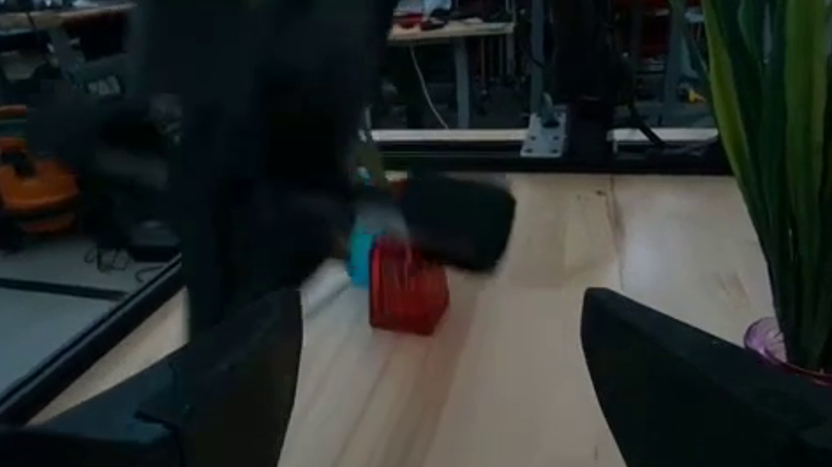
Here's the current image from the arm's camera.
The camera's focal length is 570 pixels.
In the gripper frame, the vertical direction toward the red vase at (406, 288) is down.
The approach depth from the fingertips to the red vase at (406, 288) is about 0.287 meters.
